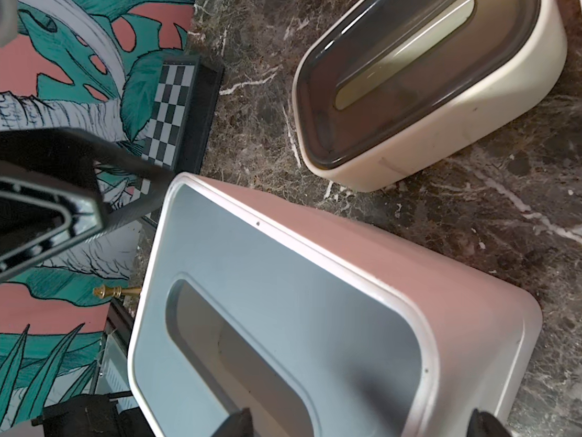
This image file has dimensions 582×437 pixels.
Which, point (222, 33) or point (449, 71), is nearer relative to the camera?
point (449, 71)

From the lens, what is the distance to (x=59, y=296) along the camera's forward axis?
70.7cm

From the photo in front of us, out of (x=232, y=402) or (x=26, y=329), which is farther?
(x=26, y=329)

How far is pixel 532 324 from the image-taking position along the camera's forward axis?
18.9cm

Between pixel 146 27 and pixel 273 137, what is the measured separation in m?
0.38

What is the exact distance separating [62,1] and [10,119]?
181 millimetres

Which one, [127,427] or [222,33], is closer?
[127,427]

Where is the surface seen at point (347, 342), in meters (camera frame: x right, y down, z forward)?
(0.019, 0.037, 0.108)

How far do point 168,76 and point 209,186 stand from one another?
485mm

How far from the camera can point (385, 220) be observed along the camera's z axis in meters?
0.31

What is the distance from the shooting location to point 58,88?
0.63 metres

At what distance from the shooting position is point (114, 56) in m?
0.66

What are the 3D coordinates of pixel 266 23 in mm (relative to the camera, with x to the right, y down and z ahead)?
(-28, -242, 490)

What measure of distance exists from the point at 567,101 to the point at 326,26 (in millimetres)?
271

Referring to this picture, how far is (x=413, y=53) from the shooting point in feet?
0.78

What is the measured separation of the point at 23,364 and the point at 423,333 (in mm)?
812

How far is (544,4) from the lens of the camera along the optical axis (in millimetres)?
173

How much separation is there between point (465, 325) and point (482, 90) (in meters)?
0.15

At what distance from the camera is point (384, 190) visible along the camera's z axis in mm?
317

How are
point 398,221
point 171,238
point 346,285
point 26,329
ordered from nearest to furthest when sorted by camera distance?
point 346,285 < point 171,238 < point 398,221 < point 26,329

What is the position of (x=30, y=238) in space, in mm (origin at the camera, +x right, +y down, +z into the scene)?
(-109, 8, 175)

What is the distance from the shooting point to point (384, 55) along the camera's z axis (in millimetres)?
256

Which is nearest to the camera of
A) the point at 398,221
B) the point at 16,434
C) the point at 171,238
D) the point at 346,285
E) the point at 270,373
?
the point at 346,285
